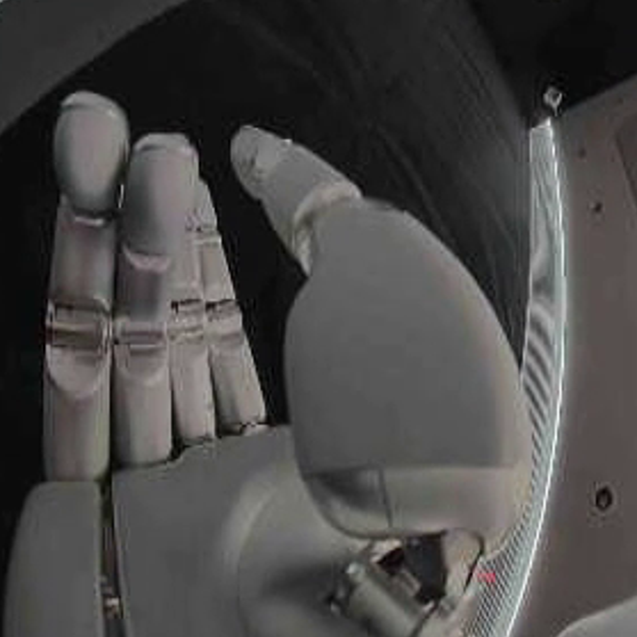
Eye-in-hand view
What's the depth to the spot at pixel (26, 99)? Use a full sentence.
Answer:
The spot at pixel (26, 99) has a depth from the camera of 14.3 cm.
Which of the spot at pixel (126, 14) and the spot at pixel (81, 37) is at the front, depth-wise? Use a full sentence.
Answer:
Of the spot at pixel (81, 37) and the spot at pixel (126, 14), the one nearer the lens is the spot at pixel (81, 37).
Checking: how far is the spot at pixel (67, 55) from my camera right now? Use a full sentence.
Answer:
Seen from the camera, the spot at pixel (67, 55) lies at a depth of 15.4 cm.
